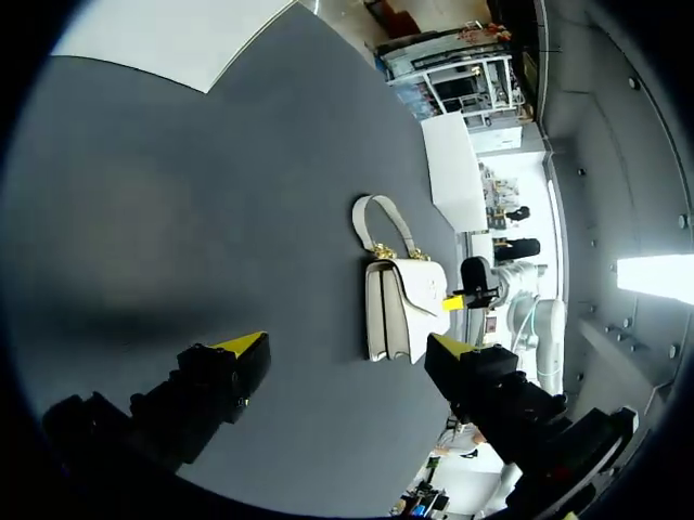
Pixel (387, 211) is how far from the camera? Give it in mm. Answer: 363 mm
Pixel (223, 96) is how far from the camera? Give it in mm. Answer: 143 mm
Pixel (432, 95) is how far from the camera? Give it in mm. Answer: 2579 mm
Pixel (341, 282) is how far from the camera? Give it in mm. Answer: 263 mm
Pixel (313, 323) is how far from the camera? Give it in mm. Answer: 224 mm
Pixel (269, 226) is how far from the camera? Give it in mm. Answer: 189 mm
